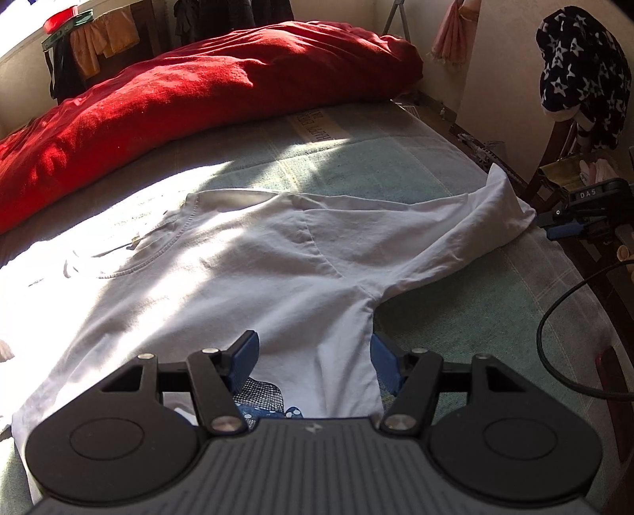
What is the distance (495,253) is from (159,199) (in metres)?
0.451

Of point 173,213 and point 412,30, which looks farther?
point 412,30

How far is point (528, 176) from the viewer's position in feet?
3.742

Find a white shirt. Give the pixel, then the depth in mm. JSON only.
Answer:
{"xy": [245, 277], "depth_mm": 293}

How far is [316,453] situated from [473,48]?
1.789 metres

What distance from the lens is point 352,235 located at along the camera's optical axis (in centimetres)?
32.7

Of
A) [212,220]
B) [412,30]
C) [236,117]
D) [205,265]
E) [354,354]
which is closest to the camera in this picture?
[354,354]

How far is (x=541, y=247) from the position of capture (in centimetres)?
32.8

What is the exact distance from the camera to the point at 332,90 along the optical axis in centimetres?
50.4

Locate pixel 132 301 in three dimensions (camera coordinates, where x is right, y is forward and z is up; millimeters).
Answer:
(-192, 269, -37)

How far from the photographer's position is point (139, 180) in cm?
40.5

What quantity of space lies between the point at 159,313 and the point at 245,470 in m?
0.256

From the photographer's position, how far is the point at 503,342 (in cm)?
24.6

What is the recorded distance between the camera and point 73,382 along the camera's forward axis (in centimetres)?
19.6

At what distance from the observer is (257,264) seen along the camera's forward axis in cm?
30.3

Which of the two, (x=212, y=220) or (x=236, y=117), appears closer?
(x=212, y=220)

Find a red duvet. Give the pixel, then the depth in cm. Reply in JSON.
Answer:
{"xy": [178, 91], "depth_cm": 40.4}

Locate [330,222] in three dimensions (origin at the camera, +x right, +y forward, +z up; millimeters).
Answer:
(19, 339, 51)

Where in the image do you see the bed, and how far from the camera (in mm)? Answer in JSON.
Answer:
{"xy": [495, 317], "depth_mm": 263}

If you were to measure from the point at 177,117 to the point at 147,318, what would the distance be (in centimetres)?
35.0
